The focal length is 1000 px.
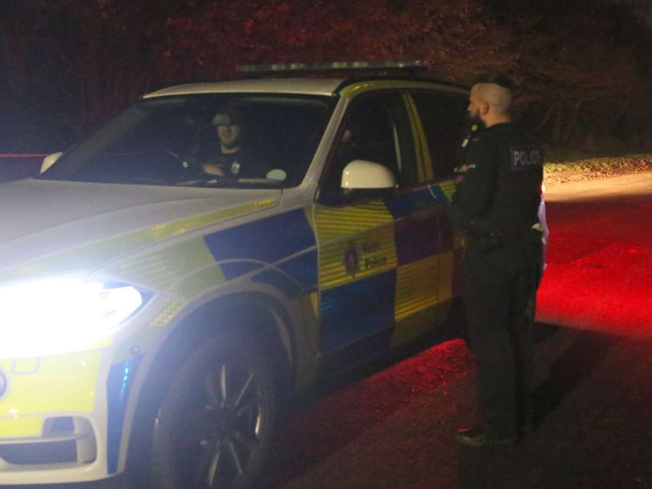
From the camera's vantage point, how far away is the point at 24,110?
20655mm

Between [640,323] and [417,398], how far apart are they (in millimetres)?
2734

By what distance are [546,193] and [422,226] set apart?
1710 centimetres

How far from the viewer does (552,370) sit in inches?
243

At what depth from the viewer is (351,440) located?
486 cm

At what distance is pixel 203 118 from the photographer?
5.26 metres

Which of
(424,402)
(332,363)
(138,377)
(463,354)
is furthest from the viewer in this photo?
(463,354)

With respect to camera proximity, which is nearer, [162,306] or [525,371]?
[162,306]

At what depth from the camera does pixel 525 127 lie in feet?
16.7

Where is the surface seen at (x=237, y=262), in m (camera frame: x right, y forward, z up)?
(-0.35, 3.90, -0.07)

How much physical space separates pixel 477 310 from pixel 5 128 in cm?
1797

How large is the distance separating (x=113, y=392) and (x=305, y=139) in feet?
5.97

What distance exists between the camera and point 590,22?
43547 mm

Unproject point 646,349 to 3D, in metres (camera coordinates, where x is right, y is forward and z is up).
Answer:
(2.13, 6.73, -0.70)

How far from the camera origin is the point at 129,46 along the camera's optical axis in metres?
19.8

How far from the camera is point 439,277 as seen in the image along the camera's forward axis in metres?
5.36

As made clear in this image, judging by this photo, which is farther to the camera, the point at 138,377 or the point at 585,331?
the point at 585,331

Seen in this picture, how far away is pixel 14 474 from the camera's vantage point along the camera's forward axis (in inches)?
132

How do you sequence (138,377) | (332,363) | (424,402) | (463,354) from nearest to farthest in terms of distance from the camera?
(138,377) → (332,363) → (424,402) → (463,354)

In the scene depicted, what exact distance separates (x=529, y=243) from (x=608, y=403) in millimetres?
1401

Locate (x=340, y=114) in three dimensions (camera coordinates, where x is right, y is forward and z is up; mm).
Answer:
(71, 4780, 624)

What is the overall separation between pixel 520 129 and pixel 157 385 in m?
2.11

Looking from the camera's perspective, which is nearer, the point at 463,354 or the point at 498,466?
the point at 498,466
